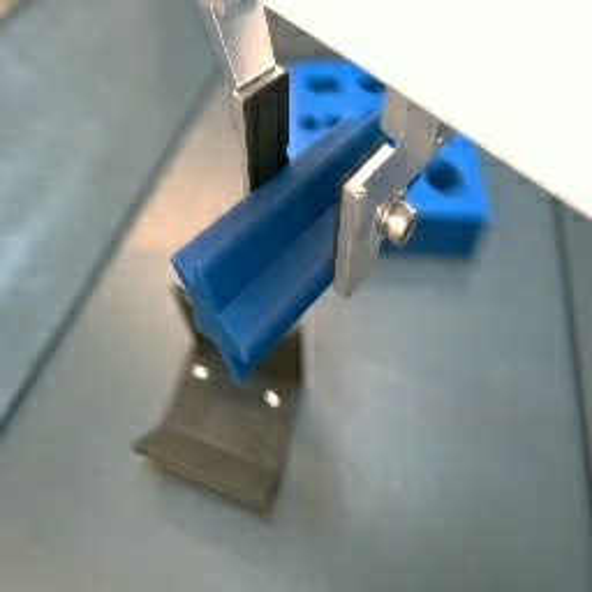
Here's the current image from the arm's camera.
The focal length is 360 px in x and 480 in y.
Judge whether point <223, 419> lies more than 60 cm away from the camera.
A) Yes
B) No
B
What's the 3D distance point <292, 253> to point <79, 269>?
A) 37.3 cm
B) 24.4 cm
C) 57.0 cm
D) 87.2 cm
A
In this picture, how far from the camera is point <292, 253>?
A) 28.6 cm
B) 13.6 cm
B
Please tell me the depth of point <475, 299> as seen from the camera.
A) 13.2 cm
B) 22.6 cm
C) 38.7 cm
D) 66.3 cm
C
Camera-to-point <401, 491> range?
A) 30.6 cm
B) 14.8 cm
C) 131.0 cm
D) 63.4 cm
A
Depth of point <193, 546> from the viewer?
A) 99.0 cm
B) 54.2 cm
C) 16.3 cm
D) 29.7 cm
D
